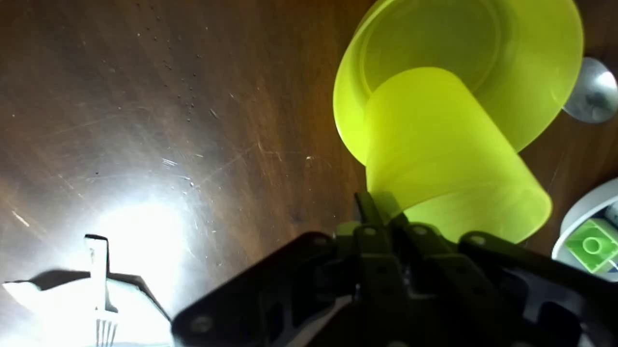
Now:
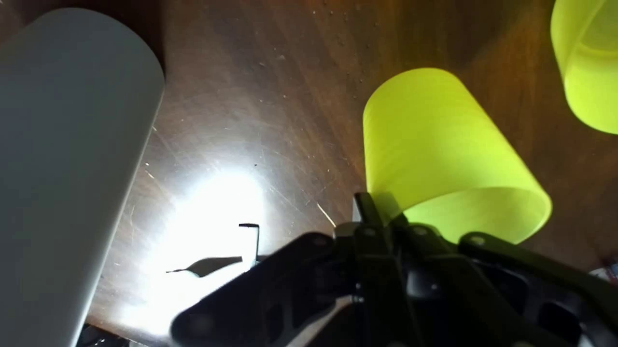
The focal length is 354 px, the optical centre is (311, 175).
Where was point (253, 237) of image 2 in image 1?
[103, 252]
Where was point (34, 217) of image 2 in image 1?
out of view
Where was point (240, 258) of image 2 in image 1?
[88, 274]
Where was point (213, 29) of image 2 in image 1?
[40, 32]
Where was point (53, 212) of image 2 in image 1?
out of view
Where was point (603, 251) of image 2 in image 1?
hidden
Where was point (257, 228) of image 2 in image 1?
[105, 241]
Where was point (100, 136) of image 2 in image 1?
out of view
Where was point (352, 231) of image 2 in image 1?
on the gripper
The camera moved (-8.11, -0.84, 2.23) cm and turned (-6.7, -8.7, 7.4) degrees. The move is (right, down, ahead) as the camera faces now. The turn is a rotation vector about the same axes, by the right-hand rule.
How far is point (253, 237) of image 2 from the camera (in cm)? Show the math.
Same point in image 1: (103, 252)
Lens distortion: small
Corrected for the turn = (103, 252) rotated by (6.7, 8.7, -7.4) degrees = (181, 226)
Parallax in x = 181 - 253 = -72 px
Pixels from centre = 181 - 311 = -130 px
Depth = (focal length · move right - pixels from centre · move ahead) / parallax = (354 · (-8.11) - (-130) · 2.23) / (-72) = (-2870.94 - (-289.9)) / (-72) = -2581.04 / (-72) = 35.8 cm
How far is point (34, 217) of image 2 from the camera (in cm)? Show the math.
Same point in image 1: out of view, so can't triangulate
Depth ≈ 11.5 cm
